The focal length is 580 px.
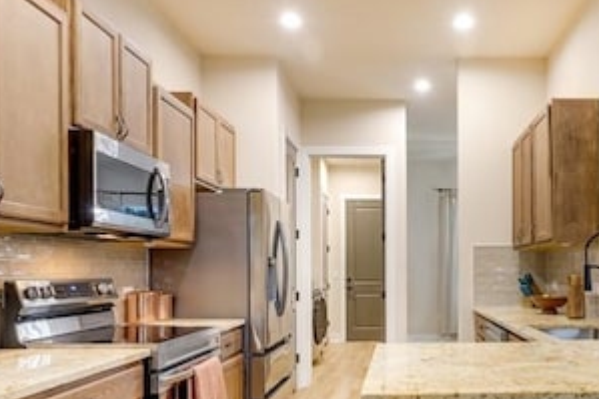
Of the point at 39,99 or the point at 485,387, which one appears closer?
the point at 485,387

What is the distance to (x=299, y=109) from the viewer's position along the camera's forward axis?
6035mm

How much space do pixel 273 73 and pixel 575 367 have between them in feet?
13.0

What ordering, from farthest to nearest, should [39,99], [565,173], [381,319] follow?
1. [381,319]
2. [565,173]
3. [39,99]

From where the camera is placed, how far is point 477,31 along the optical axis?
4215 millimetres

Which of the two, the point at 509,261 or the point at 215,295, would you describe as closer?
the point at 215,295

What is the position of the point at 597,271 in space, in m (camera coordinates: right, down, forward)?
(1.80, 0.42, 3.22)

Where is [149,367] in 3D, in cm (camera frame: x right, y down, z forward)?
(-59, 69, 245)

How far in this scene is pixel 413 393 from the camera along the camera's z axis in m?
1.23

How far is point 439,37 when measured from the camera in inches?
172

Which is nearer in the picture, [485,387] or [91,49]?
[485,387]

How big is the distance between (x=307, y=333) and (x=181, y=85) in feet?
7.80

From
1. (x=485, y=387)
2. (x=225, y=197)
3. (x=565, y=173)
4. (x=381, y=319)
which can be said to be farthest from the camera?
(x=381, y=319)

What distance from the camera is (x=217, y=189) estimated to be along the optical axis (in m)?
4.26

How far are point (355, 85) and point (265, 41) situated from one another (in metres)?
1.11

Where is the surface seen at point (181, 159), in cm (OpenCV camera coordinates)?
(-66, -21, 373)

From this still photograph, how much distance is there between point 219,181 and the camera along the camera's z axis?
4.40 m

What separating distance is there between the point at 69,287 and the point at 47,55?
1044 millimetres

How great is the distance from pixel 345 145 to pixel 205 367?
353cm

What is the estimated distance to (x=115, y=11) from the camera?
3716 mm

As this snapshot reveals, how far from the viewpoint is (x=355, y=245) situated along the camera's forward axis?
8.55 meters

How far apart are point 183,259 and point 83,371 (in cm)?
190

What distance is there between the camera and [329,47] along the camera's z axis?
4705mm
